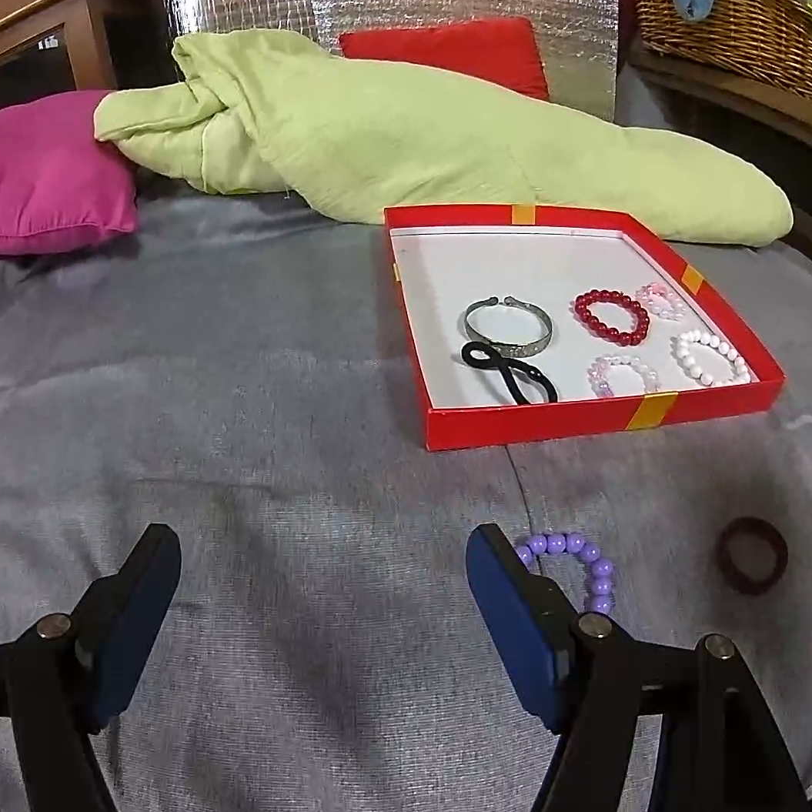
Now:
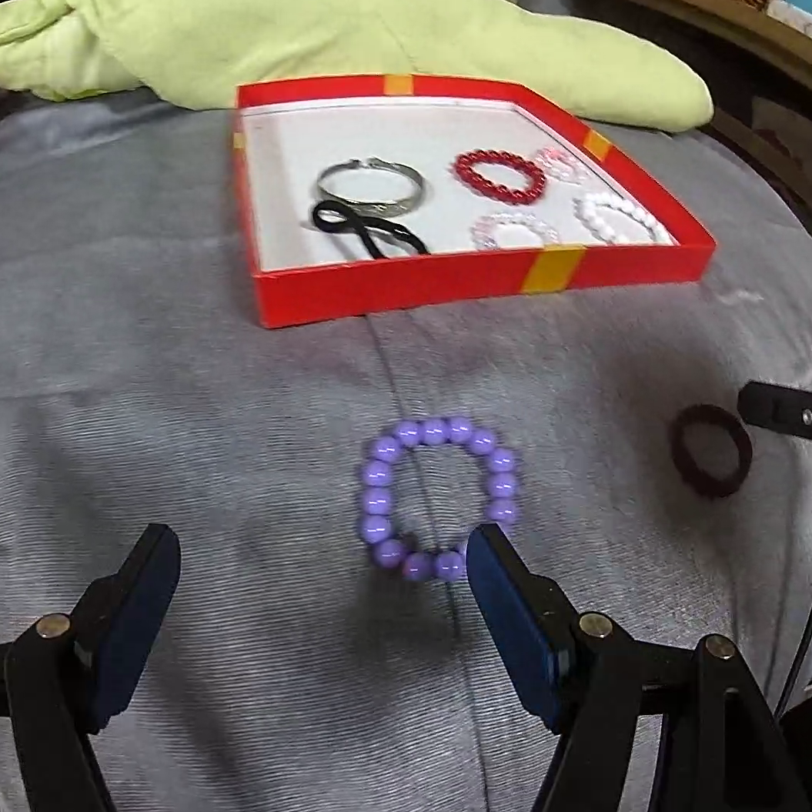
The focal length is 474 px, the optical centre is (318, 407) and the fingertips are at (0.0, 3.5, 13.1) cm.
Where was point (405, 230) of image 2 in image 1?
[537, 371]
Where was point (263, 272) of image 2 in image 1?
[435, 409]
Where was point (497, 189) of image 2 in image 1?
[609, 331]
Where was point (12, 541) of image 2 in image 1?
[210, 602]
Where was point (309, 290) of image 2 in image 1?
[467, 424]
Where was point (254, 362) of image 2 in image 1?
[420, 480]
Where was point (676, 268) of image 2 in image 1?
[751, 401]
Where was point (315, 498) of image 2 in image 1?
[465, 589]
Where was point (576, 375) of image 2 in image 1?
[661, 501]
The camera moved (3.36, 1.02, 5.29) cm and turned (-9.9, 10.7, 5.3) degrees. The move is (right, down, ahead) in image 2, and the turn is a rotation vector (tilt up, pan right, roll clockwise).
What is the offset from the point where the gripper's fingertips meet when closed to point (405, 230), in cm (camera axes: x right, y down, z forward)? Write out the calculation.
In image 1: (537, 371)
Lens distortion: too large to triangulate
Estimated depth ≈ 21.9 cm
Right of the camera ≈ 4.3 cm
Down from the camera ≈ -8.7 cm
From the fingertips = (right, down, depth) − fingertips = (4.3, -8.7, 21.9) − (0.0, 3.5, 13.1) = (4.3, -12.2, 8.8) cm
Between the fingers? no
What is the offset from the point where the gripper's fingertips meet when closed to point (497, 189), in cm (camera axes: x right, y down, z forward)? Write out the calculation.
In image 1: (609, 331)
Lens distortion: too large to triangulate
Estimated depth ≈ 24.3 cm
Right of the camera ≈ 10.5 cm
Down from the camera ≈ -12.8 cm
From the fingertips = (right, down, depth) − fingertips = (10.5, -12.8, 24.3) − (0.0, 3.5, 13.1) = (10.5, -16.3, 11.2) cm
Between the fingers? no
